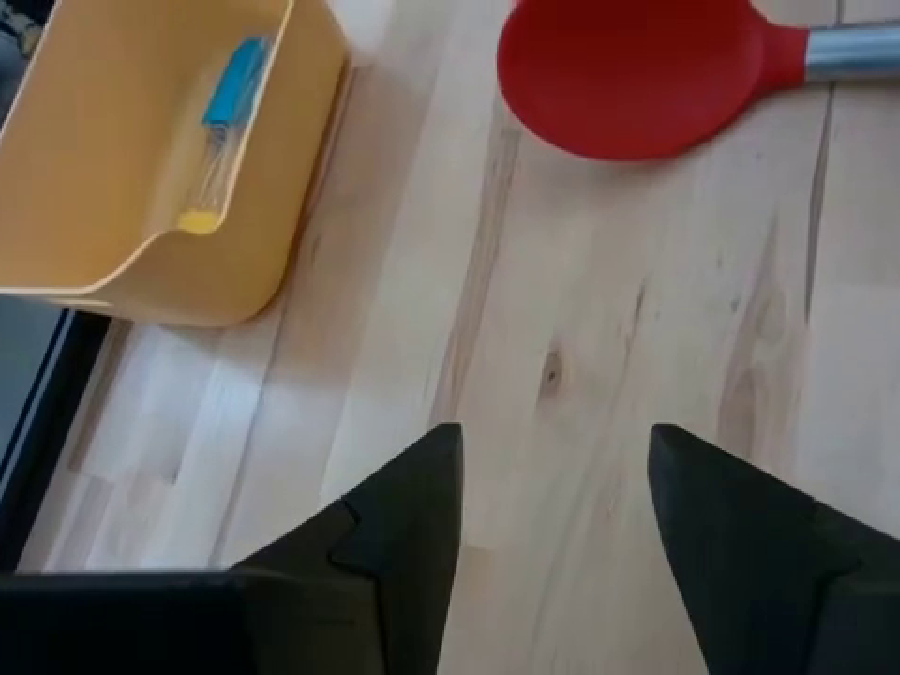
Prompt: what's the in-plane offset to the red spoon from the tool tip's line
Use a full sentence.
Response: Depth aside, aligning with the red spoon needs a move of 3.7 cm to the right and 7.2 cm up.

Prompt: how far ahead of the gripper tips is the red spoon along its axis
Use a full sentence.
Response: The forward offset of the red spoon from the gripper's fingertips along the approach axis is 14.7 cm.

